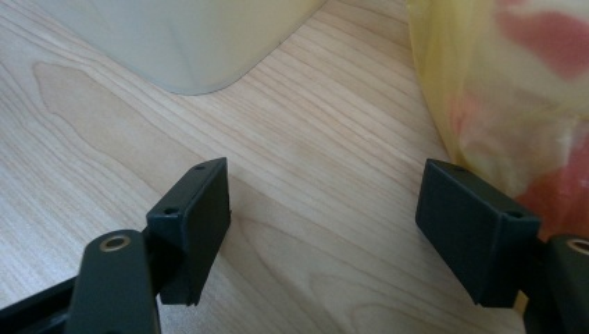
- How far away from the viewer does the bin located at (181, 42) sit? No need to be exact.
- 11 centimetres
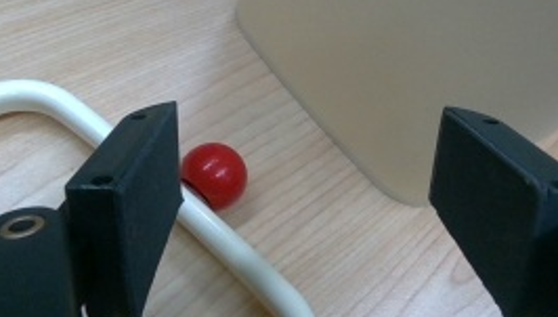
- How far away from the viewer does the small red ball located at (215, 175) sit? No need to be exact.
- 16 centimetres
